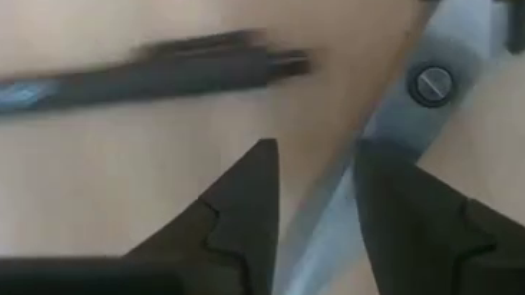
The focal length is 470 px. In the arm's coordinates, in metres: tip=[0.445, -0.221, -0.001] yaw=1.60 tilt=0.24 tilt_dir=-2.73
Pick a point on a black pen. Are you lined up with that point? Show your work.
Black pen: pixel (52, 90)
Where the gripper would land: (310, 158)
Gap right in the image ≈ -0.063 m
Gap up in the image ≈ 0.017 m
Image right, in the arm's axes = (cos(yaw), sin(yaw)) = (cos(1.60), sin(1.60)) = (-0.029, 1.000)
Image up, in the arm's axes = (-sin(yaw), cos(yaw)) = (-1.000, -0.029)
Move = gap right × image right + gap up × image up = -0.063 × (-0.029, 1.000) + 0.017 × (-1.000, -0.029) = (-0.015, -0.063) m
New position = tip + move = (0.445, -0.221) + (-0.015, -0.063) = (0.430, -0.284) m
Distance to move = √((-0.015)² + (-0.063)²) = 0.065 m
Lined up (within 0.02 m)? 0.065 ≥ 0.02, so no
